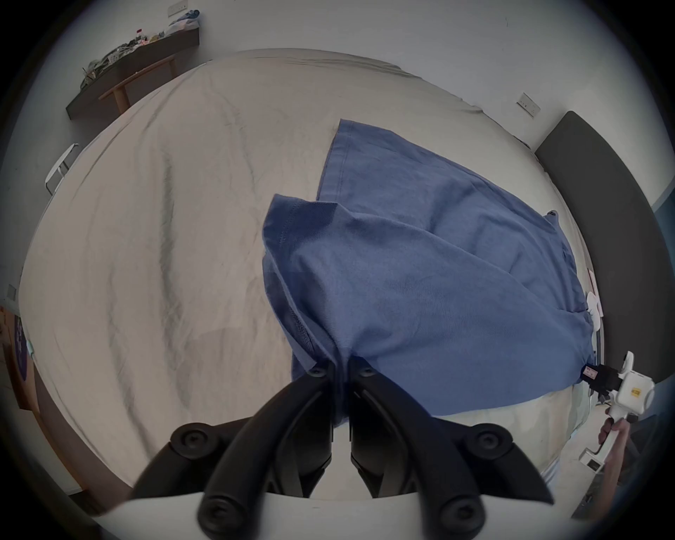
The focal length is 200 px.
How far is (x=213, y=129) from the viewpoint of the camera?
0.245m

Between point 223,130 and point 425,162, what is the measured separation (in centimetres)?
33.2

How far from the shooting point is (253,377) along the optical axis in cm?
14.3

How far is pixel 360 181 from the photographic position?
0.220 m

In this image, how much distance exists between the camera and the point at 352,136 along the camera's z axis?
0.254m

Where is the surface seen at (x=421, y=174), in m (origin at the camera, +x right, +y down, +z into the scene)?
(0.114, -0.131, 0.236)

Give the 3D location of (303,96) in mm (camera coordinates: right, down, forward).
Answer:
(-76, -392, 332)

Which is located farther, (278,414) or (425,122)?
(425,122)

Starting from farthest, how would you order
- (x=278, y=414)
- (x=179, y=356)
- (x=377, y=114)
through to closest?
(x=377, y=114) > (x=179, y=356) > (x=278, y=414)

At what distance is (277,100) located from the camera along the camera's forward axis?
30.9 cm

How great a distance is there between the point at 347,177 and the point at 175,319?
0.784ft

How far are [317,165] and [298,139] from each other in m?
0.073

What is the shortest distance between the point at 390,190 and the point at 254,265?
0.172 m

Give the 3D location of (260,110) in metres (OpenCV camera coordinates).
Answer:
(-0.147, -0.305, 0.282)

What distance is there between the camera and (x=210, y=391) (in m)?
0.131

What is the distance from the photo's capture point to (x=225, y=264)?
172mm

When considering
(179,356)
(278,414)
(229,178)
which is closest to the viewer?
(278,414)

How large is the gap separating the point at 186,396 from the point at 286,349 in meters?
0.112

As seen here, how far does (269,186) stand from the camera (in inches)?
8.38

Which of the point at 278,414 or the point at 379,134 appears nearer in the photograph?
the point at 278,414

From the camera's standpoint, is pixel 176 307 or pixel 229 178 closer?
pixel 176 307

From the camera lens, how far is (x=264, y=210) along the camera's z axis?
0.654 ft

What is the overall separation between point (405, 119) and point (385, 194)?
1.064 feet
